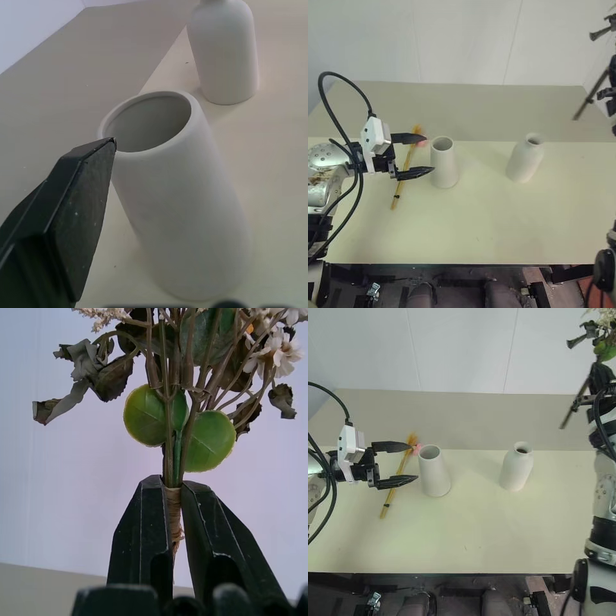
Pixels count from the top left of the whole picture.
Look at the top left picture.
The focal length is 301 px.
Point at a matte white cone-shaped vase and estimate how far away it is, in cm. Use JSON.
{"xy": [173, 194], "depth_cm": 16.3}
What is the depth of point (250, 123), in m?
0.346
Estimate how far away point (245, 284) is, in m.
0.214
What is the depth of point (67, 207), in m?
0.065
